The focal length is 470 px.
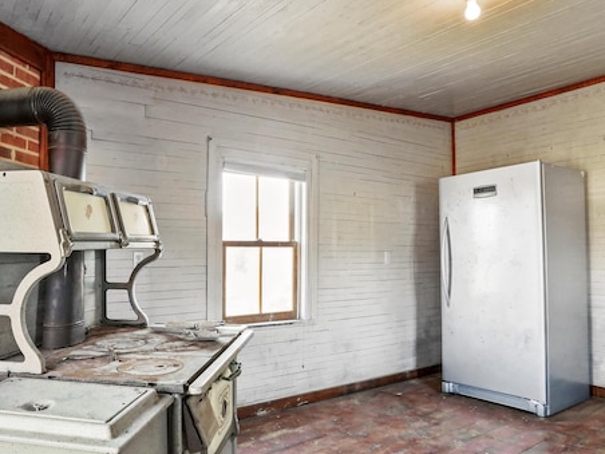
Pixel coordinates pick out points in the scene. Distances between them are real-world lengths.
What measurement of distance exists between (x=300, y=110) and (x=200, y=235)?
1455mm

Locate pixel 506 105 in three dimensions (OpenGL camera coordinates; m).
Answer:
(1.96, 1.17, -4.84)

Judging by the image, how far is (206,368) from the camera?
5.35 feet

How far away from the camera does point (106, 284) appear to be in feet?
7.97

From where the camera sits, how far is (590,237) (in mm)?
4322

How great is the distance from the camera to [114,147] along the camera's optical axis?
3164 mm

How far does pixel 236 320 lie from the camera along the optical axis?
12.2 ft

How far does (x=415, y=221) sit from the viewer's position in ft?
16.0

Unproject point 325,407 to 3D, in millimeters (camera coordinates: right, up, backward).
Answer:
(191, -1519, -3853)

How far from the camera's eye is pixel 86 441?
42.3 inches

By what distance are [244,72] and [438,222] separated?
2.66 meters

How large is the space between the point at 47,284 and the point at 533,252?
3.48m

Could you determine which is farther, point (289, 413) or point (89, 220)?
point (289, 413)

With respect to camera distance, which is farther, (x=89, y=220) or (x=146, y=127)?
(x=146, y=127)

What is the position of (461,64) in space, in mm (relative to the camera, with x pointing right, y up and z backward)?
(1182, 1214, -3760)

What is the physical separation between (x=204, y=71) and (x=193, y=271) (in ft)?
4.93

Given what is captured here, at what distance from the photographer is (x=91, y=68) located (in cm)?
314

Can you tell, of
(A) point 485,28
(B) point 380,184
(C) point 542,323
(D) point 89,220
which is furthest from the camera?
(B) point 380,184

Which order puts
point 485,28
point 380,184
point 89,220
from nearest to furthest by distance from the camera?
point 89,220, point 485,28, point 380,184

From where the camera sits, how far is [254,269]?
12.7 ft

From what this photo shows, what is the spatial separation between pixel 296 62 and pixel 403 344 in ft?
9.41

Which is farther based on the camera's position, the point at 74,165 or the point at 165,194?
the point at 165,194

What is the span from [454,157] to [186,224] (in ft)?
10.4
